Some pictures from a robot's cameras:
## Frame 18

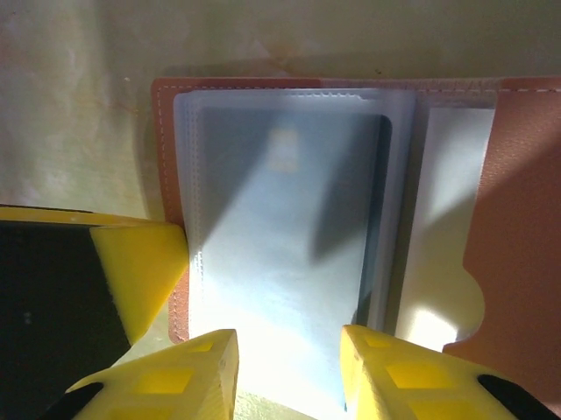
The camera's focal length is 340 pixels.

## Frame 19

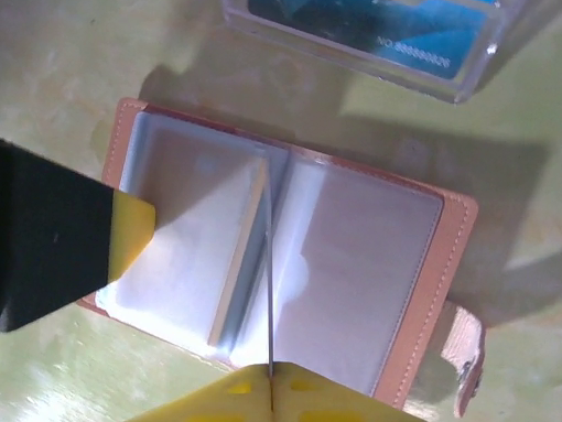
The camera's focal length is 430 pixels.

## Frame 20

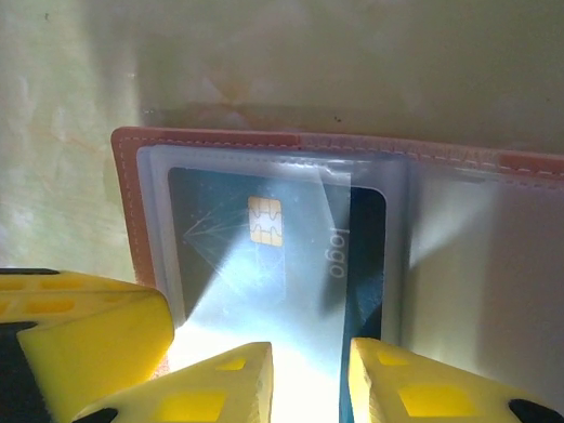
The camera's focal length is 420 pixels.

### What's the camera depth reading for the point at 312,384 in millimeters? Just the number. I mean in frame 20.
106

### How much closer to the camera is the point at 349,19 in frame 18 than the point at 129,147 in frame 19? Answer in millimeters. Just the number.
101

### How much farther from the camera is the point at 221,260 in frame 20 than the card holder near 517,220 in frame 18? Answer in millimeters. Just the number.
30

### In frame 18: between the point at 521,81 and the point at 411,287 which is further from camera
point at 411,287

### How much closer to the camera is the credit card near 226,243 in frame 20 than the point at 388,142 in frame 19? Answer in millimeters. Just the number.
72

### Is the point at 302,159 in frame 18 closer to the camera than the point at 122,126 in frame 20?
yes

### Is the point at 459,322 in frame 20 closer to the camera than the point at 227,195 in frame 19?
yes

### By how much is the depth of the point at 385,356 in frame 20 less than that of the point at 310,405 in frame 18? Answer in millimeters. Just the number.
31

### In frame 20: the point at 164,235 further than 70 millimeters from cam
yes

